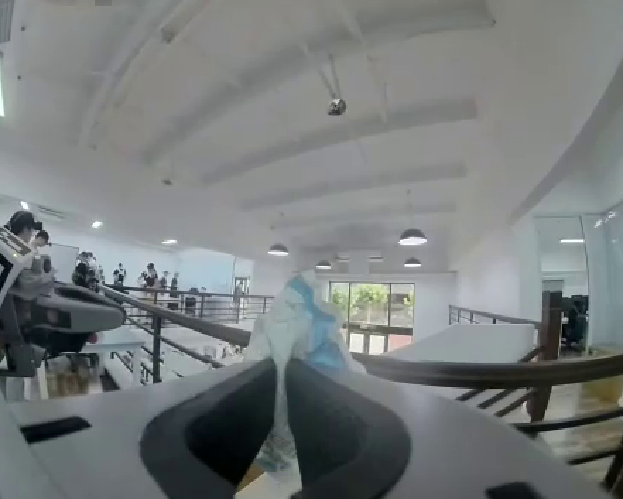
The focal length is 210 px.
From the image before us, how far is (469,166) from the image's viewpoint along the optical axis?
374.2 centimetres

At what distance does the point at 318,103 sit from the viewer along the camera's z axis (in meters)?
2.79

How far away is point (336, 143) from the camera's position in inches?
135.28

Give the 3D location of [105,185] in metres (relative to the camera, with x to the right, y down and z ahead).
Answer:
(-5.326, -1.738, 3.943)

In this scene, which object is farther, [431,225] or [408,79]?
[431,225]

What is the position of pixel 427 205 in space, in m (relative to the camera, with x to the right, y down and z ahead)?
(3.061, -1.145, 5.328)

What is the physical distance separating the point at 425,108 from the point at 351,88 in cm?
117.4

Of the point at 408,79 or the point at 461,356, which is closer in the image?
the point at 461,356

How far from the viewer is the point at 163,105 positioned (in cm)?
239.5

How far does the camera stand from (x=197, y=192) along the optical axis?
5158mm

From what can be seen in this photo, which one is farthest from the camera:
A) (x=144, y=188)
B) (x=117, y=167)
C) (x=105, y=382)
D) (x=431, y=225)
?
(x=431, y=225)

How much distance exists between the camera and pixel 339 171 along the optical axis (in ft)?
14.79

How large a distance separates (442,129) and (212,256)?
246.12 inches

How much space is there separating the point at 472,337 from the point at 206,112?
435.0 cm

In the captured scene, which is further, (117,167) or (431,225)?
(431,225)

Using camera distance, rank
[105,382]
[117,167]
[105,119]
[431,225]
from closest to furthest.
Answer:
[105,382]
[105,119]
[117,167]
[431,225]

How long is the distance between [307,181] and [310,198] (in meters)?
0.47

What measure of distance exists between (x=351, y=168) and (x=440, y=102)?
2.15 metres

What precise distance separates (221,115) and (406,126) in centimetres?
275.3

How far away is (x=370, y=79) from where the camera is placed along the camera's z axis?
92.11 inches

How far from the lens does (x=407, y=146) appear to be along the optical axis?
11.545ft

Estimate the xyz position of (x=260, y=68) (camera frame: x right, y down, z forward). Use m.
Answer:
(-0.555, -2.233, 2.114)

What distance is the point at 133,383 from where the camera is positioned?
1146 mm
